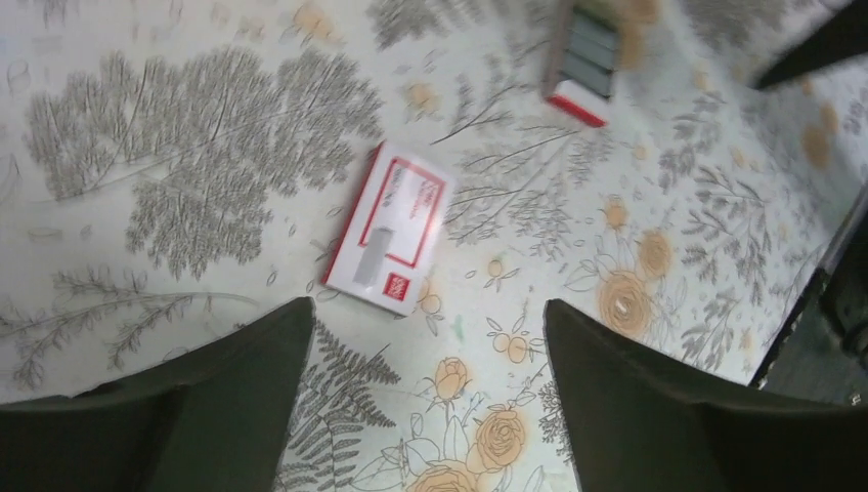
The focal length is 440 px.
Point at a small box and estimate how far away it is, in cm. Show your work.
Position in the image: (381, 261)
Edges: (365, 299), (423, 160)
Apparent size = √((423 − 365)² + (299 − 160)²) = 151 px
True size ≈ 6.7 cm
Depth = focal length × true size ÷ apparent size = 440 × 6.7 ÷ 151 = 19.5 cm
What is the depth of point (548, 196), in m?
0.24
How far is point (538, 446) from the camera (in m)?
0.22
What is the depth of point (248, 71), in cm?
18.4
